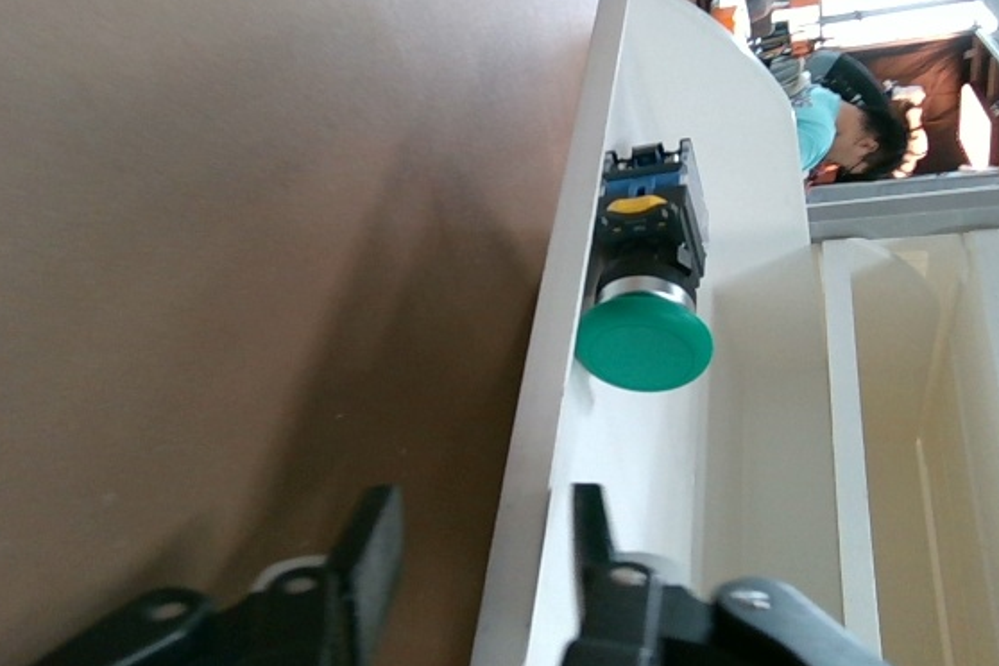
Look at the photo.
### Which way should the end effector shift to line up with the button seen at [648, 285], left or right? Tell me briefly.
In this image, the button seen at [648, 285] sits on the gripper's right.

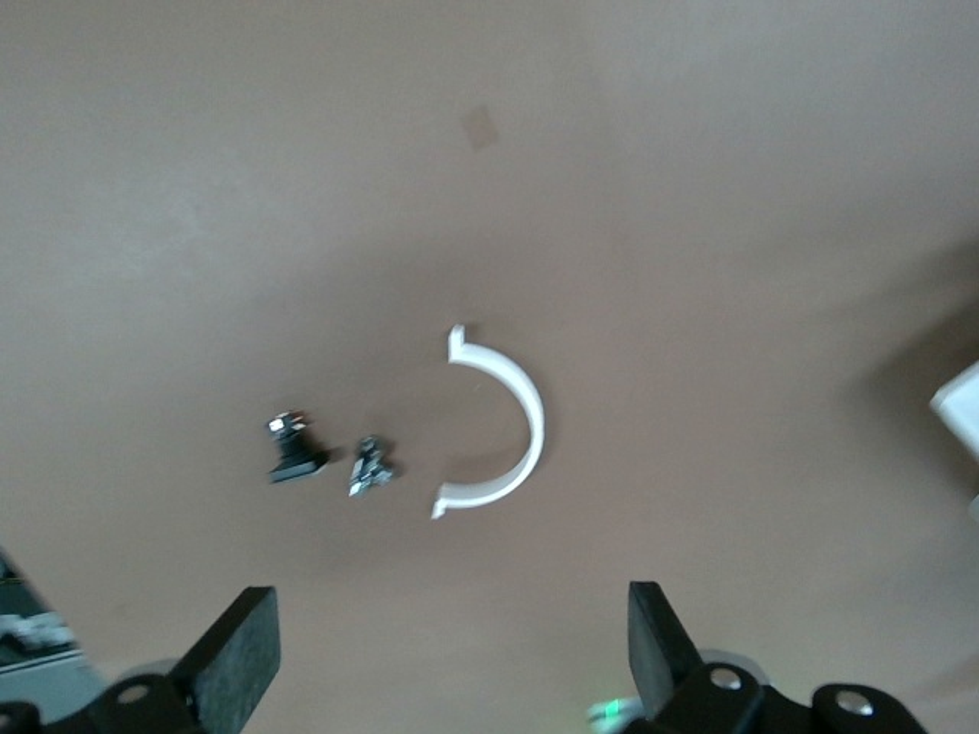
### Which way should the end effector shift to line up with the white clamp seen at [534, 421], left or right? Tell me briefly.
In this image, the white clamp seen at [534, 421] sits on the gripper's right.

